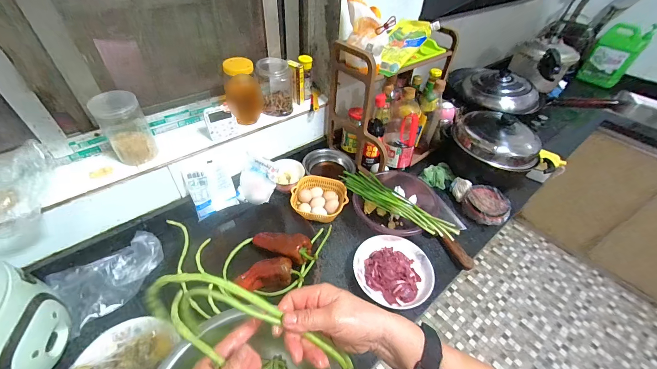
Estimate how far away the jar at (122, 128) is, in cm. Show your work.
Endpoints: (105, 92), (142, 164)
Physical span ≈ 17.5 cm
Span in pixels = √((142 − 105)² + (164 − 92)²) = 81 px
Focal length ≈ 280 px
Depth = focal length × physical span / span in pixels = 280 × 17.5 / 81 = 60.5 cm
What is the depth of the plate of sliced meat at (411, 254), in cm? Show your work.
Endpoints: (353, 272), (434, 272)
Physical span ≈ 19.1 cm
Span in pixels = 434 − 353 = 81 px
Depth = focal length × physical span / span in pixels = 280 × 19.1 / 81 = 66.0 cm
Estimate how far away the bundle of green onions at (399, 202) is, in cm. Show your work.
Endpoints: (344, 172), (454, 239)
Physical span ≈ 34.3 cm
Span in pixels = √((454 − 344)² + (239 − 172)²) = 129 px
Depth = focal length × physical span / span in pixels = 280 × 34.3 / 129 = 74.4 cm
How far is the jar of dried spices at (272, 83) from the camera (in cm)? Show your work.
Endpoints: (272, 57), (276, 116)
Physical span ≈ 17.1 cm
Span in pixels = √((276 − 272)² + (116 − 57)²) = 59 px
Depth = focal length × physical span / span in pixels = 280 × 17.1 / 59 = 81.2 cm
